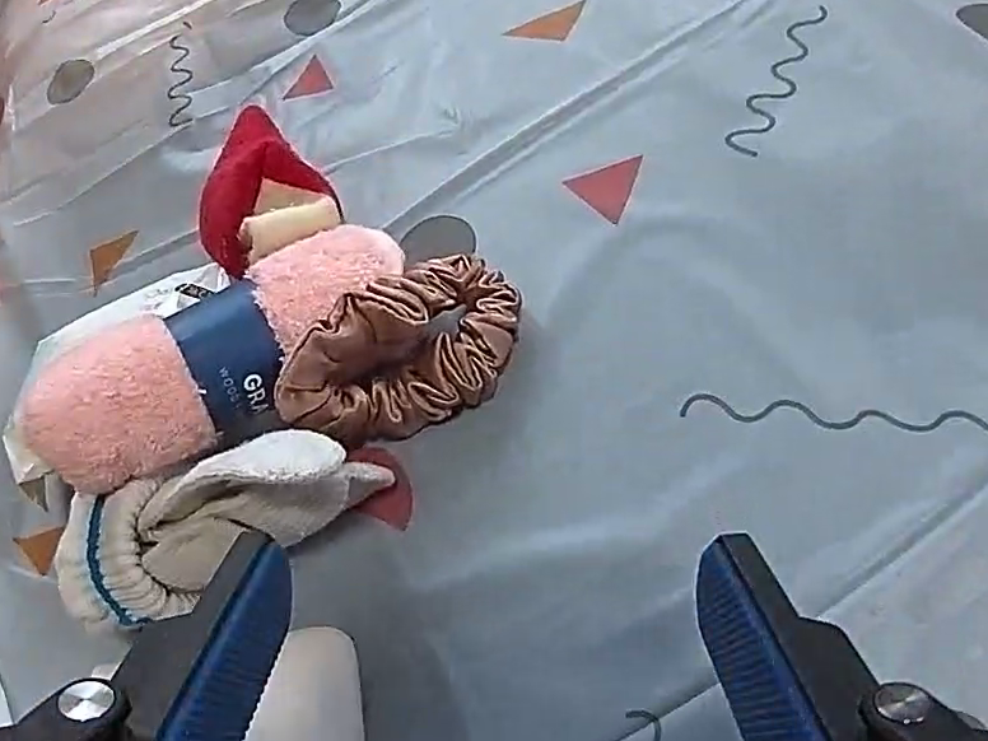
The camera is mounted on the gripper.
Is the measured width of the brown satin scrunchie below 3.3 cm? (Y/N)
N
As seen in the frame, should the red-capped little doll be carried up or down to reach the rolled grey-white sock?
down
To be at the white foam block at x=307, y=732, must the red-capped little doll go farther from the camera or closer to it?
closer
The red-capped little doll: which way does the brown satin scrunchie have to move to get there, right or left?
left
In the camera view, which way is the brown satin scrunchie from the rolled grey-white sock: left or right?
right
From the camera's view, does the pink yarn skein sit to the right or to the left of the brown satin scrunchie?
left
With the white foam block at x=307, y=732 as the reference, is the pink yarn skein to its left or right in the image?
left
